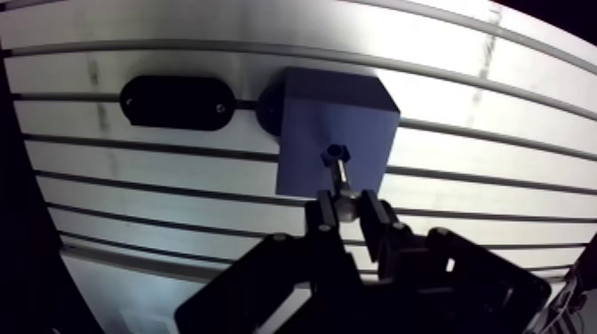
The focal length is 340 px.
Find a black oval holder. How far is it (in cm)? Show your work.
Pixel: (177, 100)
Endpoints: (177, 128), (179, 75)
Size in the image = sqrt((179 - 177)^2 + (128 - 75)^2) = 53 px
Physical size ≈ 4.4 cm
Depth = focal length * physical size / size in the image = 340 * 4.4 / 53 = 28.2 cm
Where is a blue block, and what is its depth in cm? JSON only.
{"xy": [333, 133], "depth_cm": 21.6}
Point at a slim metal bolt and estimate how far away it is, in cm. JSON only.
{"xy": [339, 175], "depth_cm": 18.9}
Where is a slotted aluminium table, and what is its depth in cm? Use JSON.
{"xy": [497, 169], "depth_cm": 30.6}
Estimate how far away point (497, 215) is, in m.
0.349
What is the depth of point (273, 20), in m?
0.241
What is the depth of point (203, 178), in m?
0.327
